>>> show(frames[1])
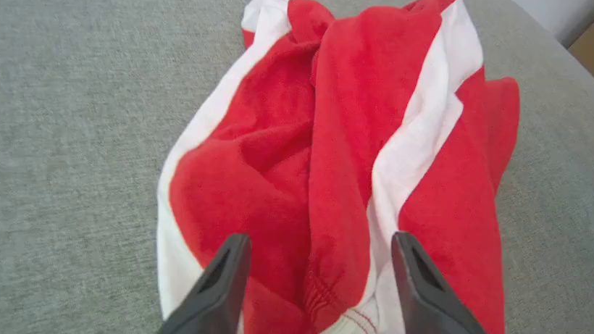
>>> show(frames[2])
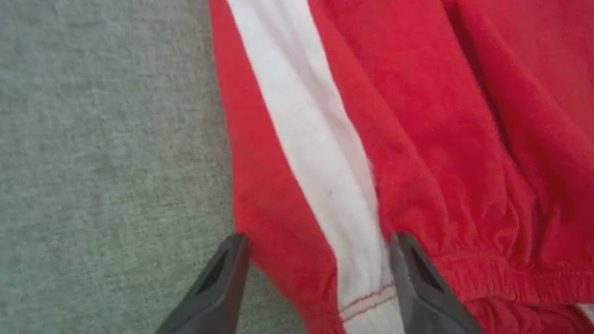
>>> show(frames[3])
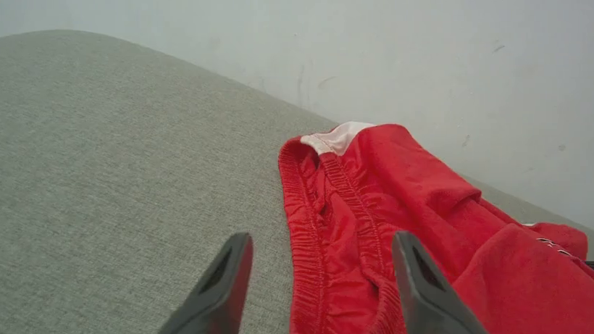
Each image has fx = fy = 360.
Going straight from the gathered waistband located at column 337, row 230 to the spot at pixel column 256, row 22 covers 412mm.
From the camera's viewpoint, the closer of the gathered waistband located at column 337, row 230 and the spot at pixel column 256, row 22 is the gathered waistband located at column 337, row 230.
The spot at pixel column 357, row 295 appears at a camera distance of 186mm.
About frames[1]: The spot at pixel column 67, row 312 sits 127mm from the camera.
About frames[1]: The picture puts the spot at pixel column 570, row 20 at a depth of 807mm.
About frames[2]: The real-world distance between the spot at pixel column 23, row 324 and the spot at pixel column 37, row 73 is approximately 67mm.
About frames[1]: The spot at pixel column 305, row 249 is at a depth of 144mm.
